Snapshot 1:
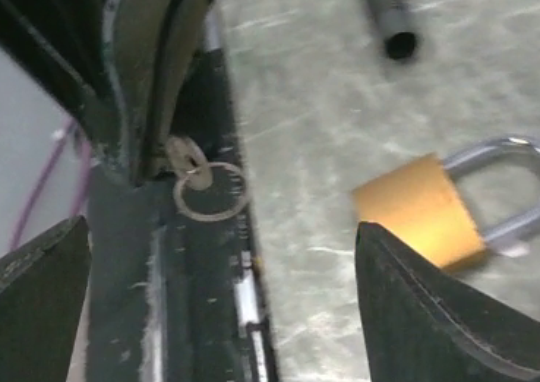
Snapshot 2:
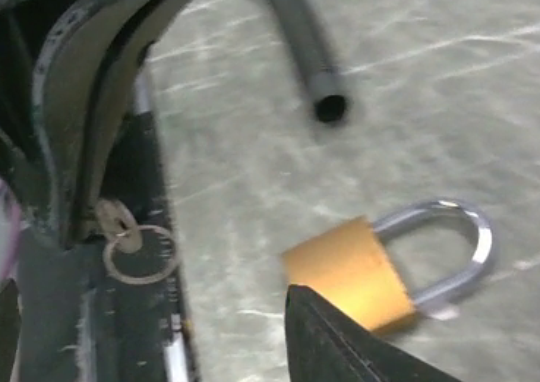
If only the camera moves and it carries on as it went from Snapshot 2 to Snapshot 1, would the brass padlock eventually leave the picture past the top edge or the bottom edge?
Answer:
the top edge
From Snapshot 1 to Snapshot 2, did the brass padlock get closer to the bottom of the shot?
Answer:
yes
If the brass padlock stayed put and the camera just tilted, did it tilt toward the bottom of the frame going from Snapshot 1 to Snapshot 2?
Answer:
no
